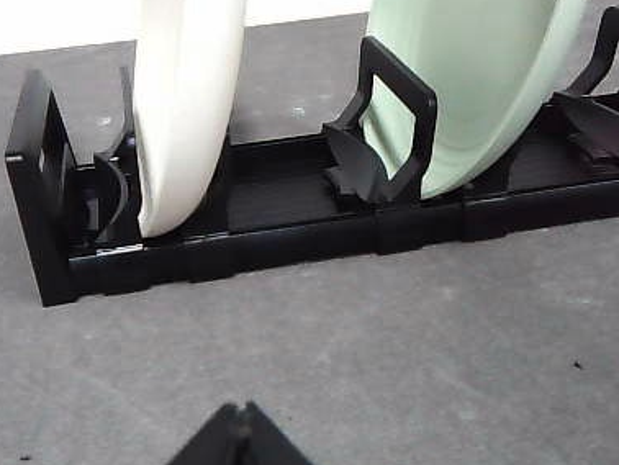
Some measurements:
How far is point (336, 306) from me, looking through this camera? Use cm.
=> 34.3 cm
What's the depth of point (48, 17) in this frame? Use cm.
=> 69.1 cm
How far back from the lens is point (572, 241)? Use cm.
=> 38.8 cm
Please compute the straight-line distance between point (115, 266) and point (187, 233). Use cm.
=> 3.8 cm
the depth at point (600, 252)? Use cm.
=> 37.9 cm
How far apart are point (48, 17) and point (600, 252) in real space, point to point? Use cm.
=> 53.9 cm
